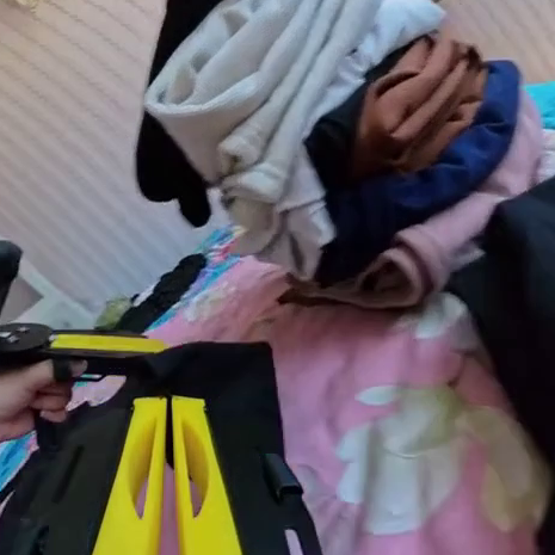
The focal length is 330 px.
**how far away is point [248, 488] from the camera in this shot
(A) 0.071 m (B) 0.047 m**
(A) 0.071 m

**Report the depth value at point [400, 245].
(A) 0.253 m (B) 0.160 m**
(A) 0.253 m

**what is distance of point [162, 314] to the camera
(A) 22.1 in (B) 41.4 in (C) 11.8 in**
(B) 41.4 in

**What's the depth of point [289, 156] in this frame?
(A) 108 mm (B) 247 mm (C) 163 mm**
(B) 247 mm

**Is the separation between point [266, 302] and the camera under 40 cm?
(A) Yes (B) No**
(B) No

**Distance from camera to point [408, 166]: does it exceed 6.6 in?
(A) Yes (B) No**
(A) Yes

